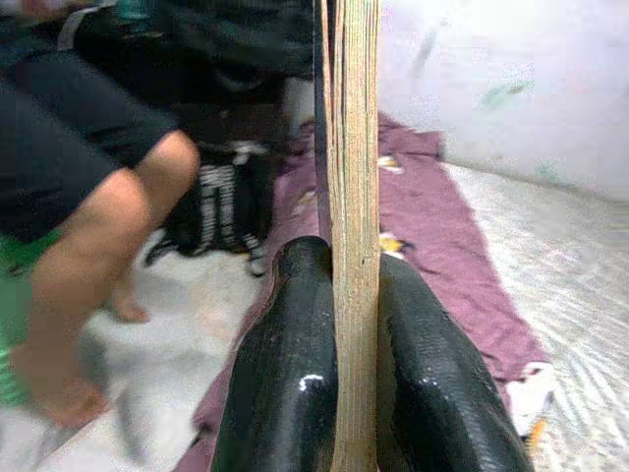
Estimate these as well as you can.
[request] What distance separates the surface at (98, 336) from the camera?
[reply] 100.1 centimeters.
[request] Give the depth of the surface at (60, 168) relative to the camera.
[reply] 57.1 centimeters.
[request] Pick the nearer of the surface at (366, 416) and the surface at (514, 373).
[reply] The surface at (366, 416).
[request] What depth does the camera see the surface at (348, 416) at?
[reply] 7.5 centimeters.
